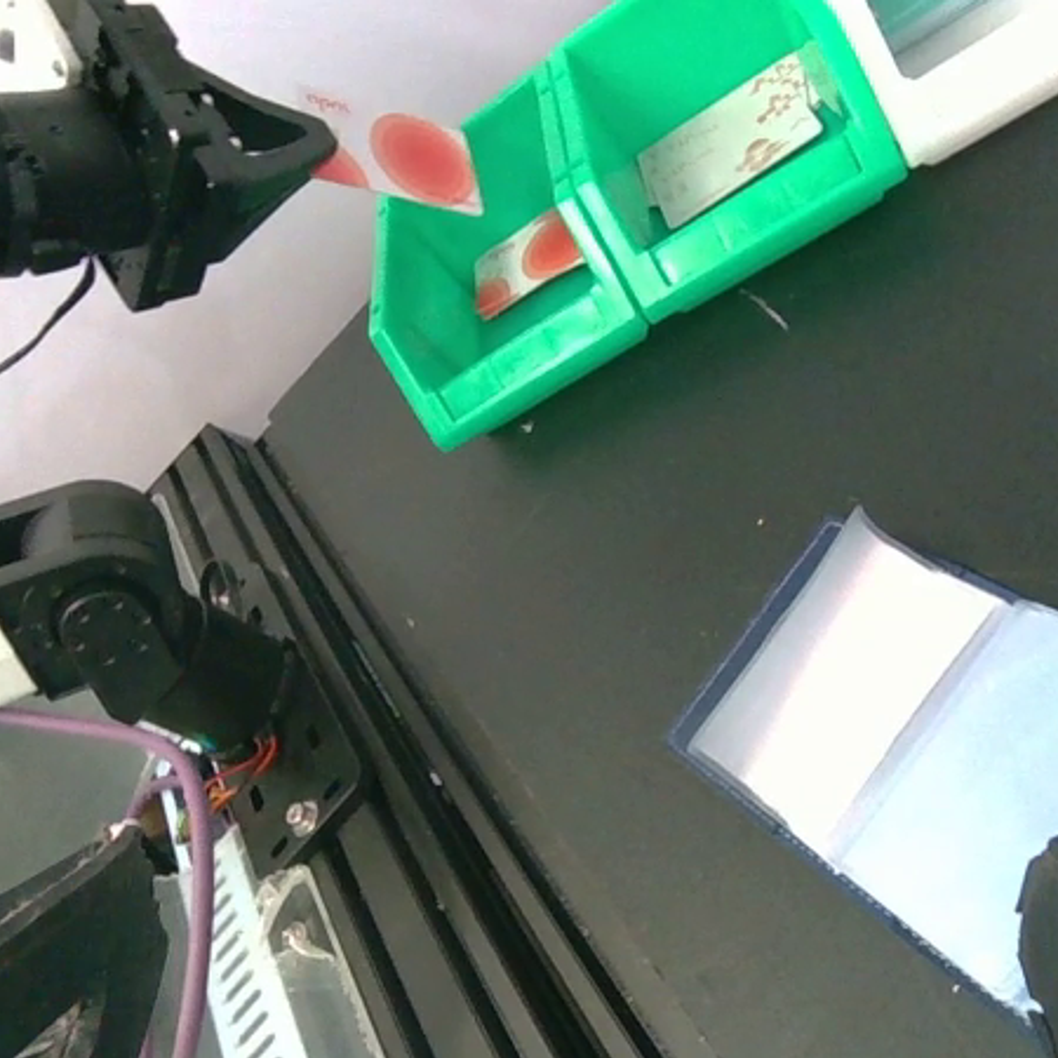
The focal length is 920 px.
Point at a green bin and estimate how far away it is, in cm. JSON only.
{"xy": [650, 64], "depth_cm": 48.4}
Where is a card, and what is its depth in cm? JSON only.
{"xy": [398, 153], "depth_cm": 42.2}
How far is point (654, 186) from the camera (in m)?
0.49
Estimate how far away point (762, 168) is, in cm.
44.8
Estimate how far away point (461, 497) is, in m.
0.47
